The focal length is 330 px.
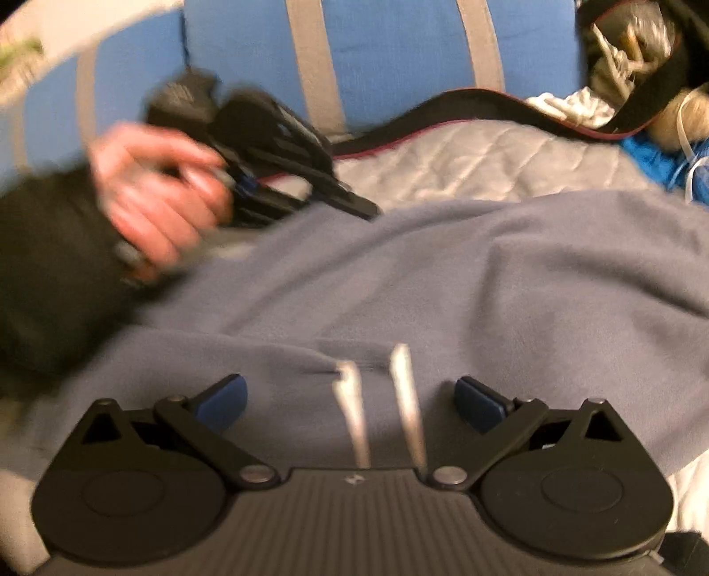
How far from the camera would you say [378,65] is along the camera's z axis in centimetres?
32.9

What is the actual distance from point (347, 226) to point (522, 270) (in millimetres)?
113

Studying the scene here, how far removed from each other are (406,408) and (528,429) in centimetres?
7.1

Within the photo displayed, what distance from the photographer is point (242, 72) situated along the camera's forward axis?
0.34 m

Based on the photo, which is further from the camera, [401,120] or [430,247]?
[401,120]

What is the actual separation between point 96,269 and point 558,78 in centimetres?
53.1

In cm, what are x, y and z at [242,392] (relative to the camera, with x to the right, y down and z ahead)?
(-4.1, 3.5, 11.6)

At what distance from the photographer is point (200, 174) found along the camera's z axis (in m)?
0.17

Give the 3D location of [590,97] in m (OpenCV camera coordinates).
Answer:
(0.326, -0.279, 0.299)

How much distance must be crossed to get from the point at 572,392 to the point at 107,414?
17.8 centimetres

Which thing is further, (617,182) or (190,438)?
(617,182)

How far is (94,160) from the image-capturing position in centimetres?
13.0

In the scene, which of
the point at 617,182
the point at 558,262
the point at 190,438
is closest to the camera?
the point at 190,438

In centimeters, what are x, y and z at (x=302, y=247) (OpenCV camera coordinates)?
(-3.2, -3.4, 20.9)

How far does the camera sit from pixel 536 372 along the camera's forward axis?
0.14 metres

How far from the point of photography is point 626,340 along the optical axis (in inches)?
5.11

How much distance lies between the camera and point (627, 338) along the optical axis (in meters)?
0.13

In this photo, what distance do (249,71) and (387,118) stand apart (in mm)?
193

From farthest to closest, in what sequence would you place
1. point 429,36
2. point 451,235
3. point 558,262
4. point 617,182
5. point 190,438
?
1. point 429,36
2. point 617,182
3. point 451,235
4. point 558,262
5. point 190,438

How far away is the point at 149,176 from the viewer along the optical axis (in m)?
0.15

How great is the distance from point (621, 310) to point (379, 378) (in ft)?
0.47

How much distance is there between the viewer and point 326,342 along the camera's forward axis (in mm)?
160

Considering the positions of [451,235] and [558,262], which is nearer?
[558,262]
